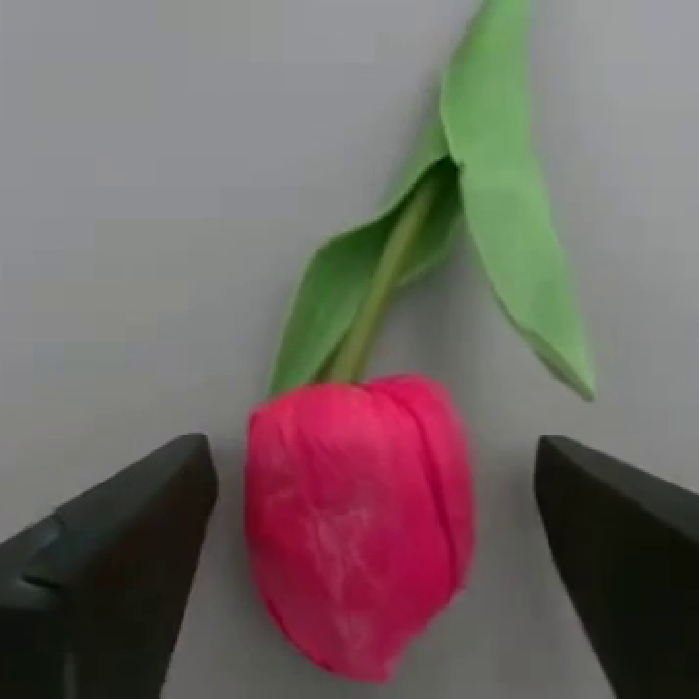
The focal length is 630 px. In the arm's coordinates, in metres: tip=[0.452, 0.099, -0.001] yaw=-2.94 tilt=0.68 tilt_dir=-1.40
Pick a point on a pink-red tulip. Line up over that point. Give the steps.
Pink-red tulip: pixel (358, 523)
Where the gripper would land: (377, 460)
Offset right in the image ≈ -0.005 m
Offset up in the image ≈ -0.011 m
Image right, in the arm's axes = (cos(yaw), sin(yaw)) = (cos(-2.94), sin(-2.94)) = (-0.980, -0.200)
Image up, in the arm's axes = (-sin(yaw), cos(yaw)) = (0.200, -0.980)
Move = offset right × image right + offset up × image up = -0.005 × (-0.980, -0.200) + (-0.011) × (0.200, -0.980) = (0.003, 0.012) m
Goal = tip + move = (0.452, 0.099) + (0.003, 0.012) = (0.455, 0.111) m
Length of the move = √(0.003² + 0.012²) = 0.012 m
Already lined up (within 0.02 m)? 0.012 < 0.02, so yes
